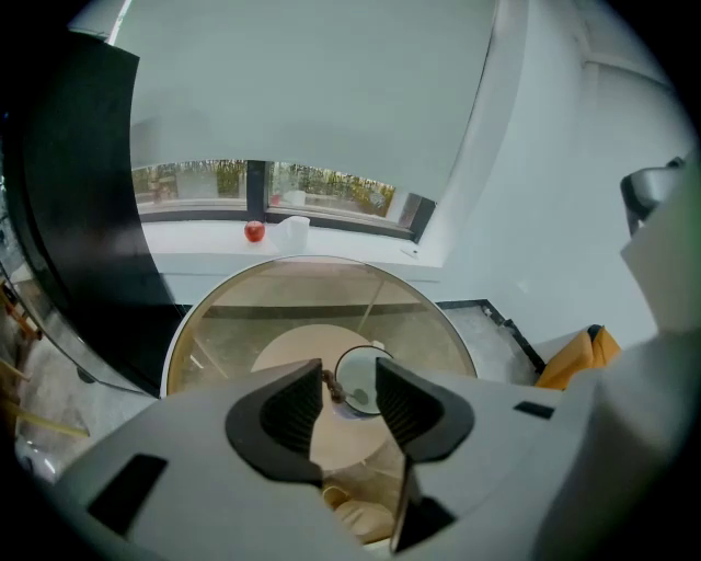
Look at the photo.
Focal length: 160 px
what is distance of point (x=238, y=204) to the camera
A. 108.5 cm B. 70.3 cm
B. 70.3 cm
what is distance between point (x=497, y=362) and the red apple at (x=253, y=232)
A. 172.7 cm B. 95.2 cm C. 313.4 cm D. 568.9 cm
A. 172.7 cm
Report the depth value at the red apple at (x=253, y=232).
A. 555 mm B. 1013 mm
A. 555 mm
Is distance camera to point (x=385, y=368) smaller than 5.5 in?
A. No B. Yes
B. Yes
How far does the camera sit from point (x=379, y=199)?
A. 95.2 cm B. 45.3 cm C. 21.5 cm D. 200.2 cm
A. 95.2 cm
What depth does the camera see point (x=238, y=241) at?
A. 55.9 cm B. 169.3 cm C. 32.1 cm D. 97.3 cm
A. 55.9 cm
